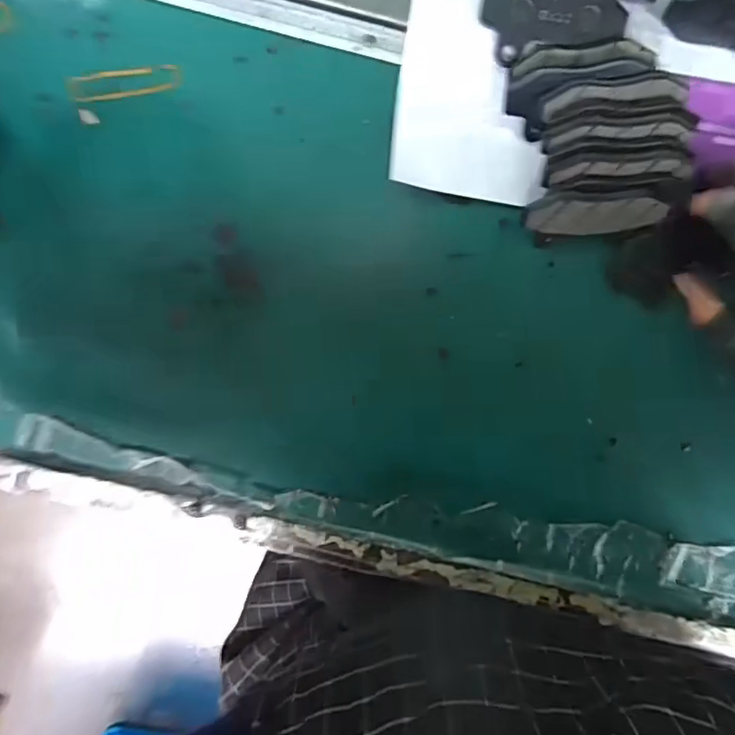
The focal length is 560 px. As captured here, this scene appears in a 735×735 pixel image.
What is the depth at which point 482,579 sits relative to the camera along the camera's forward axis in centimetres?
34.6

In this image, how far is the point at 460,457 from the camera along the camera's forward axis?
0.333 meters

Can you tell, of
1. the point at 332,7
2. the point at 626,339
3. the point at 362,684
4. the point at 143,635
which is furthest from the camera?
the point at 143,635

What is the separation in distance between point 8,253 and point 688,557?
1.395 feet

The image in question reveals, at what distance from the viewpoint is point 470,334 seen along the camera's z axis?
31.9 cm

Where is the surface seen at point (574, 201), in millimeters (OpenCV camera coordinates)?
(102, -83, 268)

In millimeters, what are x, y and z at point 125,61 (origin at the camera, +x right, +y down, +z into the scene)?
(-130, -164, 281)

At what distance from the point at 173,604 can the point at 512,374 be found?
58.14 inches

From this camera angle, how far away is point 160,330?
31.3 cm

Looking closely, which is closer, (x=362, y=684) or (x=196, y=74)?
(x=362, y=684)

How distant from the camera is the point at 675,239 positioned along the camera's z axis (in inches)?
11.74

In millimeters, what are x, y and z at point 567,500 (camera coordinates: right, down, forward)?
(116, 75, 340)

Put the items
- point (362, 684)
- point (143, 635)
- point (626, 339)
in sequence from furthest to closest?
point (143, 635) > point (626, 339) > point (362, 684)

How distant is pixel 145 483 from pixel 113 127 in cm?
19.7

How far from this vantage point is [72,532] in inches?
54.48

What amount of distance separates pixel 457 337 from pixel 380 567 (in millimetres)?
141

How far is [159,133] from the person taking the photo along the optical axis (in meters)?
0.290

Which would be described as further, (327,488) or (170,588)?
(170,588)

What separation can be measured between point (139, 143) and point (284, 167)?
80 millimetres

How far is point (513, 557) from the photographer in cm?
34.3

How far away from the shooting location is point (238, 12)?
277 millimetres

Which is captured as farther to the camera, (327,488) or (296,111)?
(327,488)

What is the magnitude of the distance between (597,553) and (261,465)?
0.203 metres
